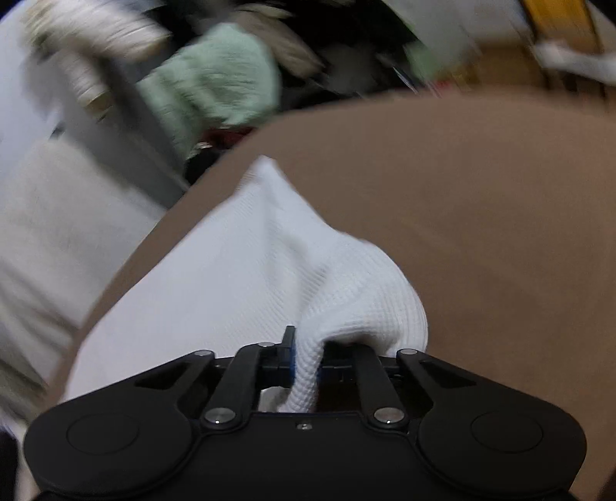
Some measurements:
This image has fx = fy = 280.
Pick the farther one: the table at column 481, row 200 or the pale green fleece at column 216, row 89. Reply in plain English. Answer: Of the table at column 481, row 200 and the pale green fleece at column 216, row 89, the more remote from the camera is the pale green fleece.
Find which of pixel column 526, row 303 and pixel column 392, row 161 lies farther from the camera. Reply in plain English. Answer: Of pixel column 526, row 303 and pixel column 392, row 161, the camera is farther from pixel column 392, row 161.
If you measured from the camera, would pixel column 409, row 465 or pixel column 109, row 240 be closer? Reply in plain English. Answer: In the depth comparison of pixel column 409, row 465 and pixel column 109, row 240, the closer one is pixel column 409, row 465.
